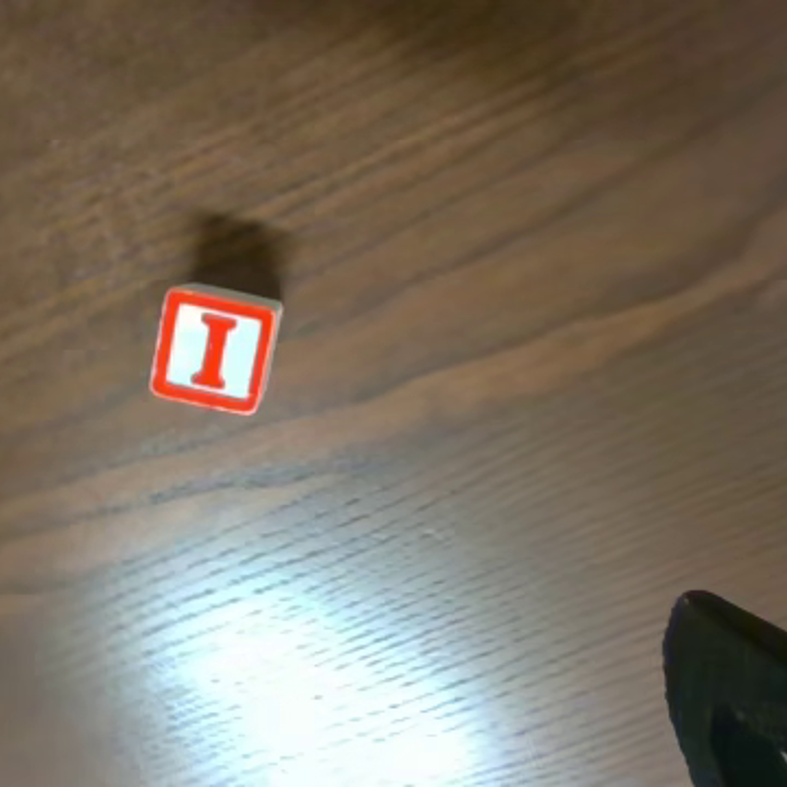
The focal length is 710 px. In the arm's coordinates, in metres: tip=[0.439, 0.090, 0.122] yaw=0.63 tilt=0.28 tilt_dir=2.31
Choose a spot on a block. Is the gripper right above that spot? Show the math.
Block: at (215, 348)
Spot straight below the gripper: (323, 439)
Gap right in the picture ~ -0.028 m
Gap up in the picture ~ 0.031 m
Picture right, in the arm's axes = (cos(yaw), sin(yaw)) = (cos(0.63), sin(0.63)) = (0.808, 0.589)
Picture up, in the arm's axes = (-sin(yaw), cos(yaw)) = (-0.589, 0.808)
Move = gap right * picture right + gap up * picture up = -0.028 * (0.808, 0.589) + 0.031 * (-0.589, 0.808) = (-0.041, 0.009) m
Goal = tip + move = (0.439, 0.090) + (-0.041, 0.009) = (0.398, 0.099) m
Distance to move = sqrt((-0.041)**2 + 0.009**2) = 0.042 m
Lined up (within 0.02 m)? 0.042 >= 0.02, so no
